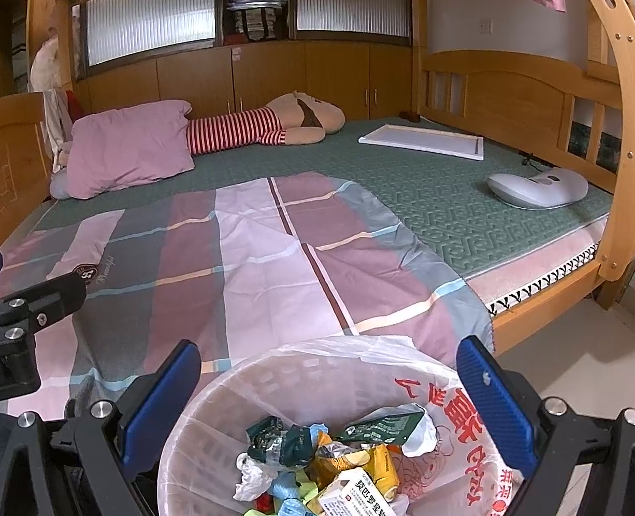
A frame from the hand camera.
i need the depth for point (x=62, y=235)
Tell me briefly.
Close to 66.2 cm.
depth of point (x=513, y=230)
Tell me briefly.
Roughly 58.9 cm from the viewpoint.
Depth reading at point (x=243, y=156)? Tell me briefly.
Estimated at 113.1 cm.
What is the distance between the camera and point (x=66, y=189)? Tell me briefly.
It's 87.0 cm away.
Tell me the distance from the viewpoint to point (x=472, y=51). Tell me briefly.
I'd estimate 116.3 cm.
